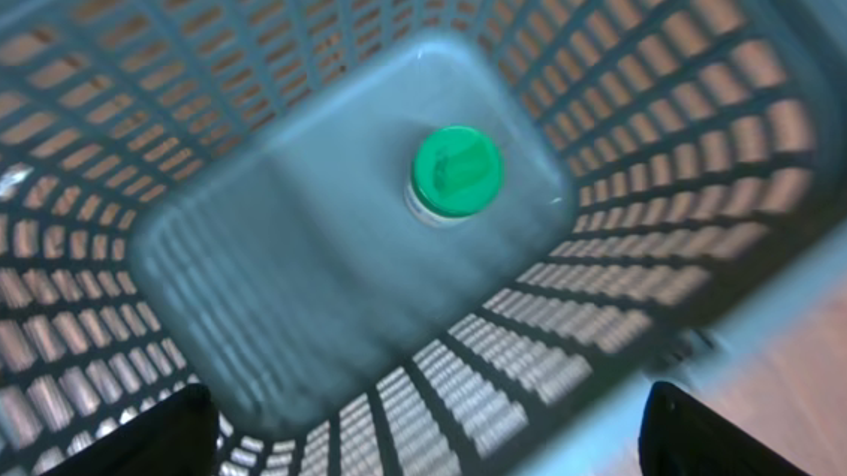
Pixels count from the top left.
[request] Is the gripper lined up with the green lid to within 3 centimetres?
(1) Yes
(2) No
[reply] (2)
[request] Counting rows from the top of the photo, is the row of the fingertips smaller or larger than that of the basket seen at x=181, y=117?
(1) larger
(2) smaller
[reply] (1)
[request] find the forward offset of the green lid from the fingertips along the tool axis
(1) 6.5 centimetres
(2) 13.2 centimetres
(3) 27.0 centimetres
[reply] (3)
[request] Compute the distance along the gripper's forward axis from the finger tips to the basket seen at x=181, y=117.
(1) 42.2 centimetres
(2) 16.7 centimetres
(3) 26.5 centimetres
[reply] (3)
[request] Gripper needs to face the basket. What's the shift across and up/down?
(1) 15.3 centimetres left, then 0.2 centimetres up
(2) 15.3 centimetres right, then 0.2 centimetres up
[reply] (1)
